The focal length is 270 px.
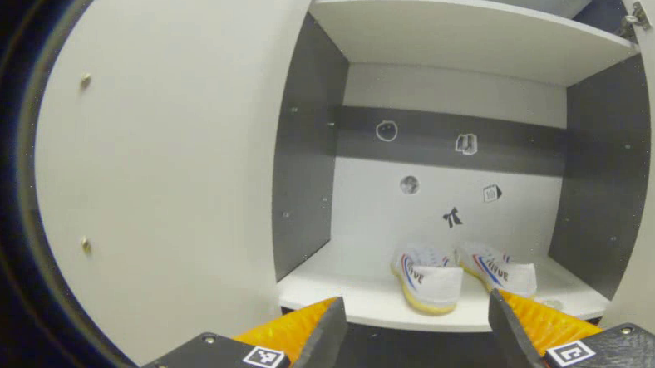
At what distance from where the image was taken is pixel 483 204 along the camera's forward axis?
49.1 cm

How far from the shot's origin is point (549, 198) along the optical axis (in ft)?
1.405

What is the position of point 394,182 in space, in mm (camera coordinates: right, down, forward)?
(143, -3, 556)

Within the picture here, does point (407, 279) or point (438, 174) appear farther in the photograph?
point (438, 174)

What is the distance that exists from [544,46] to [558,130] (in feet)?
0.800

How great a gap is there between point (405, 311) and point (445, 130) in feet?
1.327

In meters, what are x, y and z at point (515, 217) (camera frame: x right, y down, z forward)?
(0.399, 0.092, 0.466)

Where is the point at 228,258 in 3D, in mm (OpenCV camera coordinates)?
(-108, 87, 255)

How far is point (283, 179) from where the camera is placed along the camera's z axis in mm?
391

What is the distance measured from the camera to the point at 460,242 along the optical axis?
50.5 cm

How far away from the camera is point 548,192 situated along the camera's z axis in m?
0.429

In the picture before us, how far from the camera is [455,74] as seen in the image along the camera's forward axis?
0.474 metres

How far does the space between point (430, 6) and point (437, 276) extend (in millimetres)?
417

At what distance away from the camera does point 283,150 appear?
377 mm

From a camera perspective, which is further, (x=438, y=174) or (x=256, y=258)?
(x=438, y=174)

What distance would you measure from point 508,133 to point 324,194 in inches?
16.51

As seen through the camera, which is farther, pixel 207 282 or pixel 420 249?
pixel 420 249

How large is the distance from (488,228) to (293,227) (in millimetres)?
407

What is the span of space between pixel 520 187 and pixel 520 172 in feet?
0.124

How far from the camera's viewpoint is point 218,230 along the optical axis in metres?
0.242

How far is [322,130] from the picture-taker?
498 mm
